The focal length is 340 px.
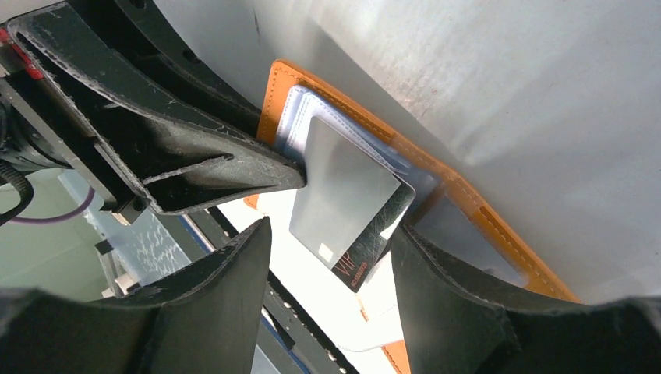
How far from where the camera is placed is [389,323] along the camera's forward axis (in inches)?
7.91

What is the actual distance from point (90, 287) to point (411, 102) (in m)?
2.013

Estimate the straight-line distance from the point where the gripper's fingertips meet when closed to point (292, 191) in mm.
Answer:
45

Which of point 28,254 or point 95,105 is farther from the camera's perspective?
point 28,254

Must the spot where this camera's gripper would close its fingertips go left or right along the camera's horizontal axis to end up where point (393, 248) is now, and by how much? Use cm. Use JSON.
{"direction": "right", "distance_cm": 2.7}

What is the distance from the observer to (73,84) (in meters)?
0.135

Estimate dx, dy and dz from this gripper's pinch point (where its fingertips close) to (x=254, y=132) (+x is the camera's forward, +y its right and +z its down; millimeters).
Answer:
(19, -38, -44)

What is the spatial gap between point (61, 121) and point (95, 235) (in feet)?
5.270

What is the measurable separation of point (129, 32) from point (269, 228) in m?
0.114

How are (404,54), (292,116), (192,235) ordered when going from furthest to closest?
(192,235), (292,116), (404,54)

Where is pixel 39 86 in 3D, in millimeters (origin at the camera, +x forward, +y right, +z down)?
(139, -123, -42)

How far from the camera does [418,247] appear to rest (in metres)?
0.106

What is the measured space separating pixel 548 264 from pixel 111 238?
77.1cm

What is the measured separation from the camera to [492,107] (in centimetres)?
11.1

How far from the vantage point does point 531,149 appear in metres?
0.109

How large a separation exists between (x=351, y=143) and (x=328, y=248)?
0.221 feet

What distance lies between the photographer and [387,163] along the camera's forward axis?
133 millimetres

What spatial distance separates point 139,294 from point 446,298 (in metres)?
0.067

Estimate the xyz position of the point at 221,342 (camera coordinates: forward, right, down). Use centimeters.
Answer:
(8.1, -2.7, 3.8)

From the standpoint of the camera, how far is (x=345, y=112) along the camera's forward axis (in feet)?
0.441

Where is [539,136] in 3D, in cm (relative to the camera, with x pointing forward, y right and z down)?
(10.5, 6.5, -1.6)

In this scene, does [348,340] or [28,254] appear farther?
[28,254]

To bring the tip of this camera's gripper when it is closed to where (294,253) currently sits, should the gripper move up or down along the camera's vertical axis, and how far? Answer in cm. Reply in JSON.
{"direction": "down", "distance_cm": 3.0}

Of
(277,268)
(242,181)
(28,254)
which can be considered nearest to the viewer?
(242,181)

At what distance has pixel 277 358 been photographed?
33.7cm

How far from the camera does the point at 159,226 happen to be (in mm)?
404

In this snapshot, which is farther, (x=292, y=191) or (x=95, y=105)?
(x=292, y=191)
